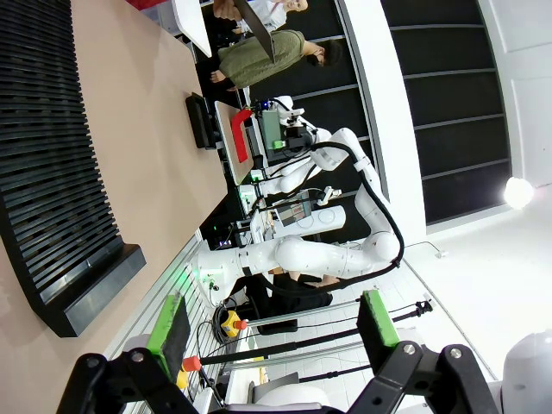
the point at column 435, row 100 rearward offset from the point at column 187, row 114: 3.7m
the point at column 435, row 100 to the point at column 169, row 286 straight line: 5.2m
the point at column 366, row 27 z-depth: 4.1m
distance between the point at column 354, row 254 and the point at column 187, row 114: 0.7m
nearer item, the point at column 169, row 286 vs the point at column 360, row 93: the point at column 169, row 286
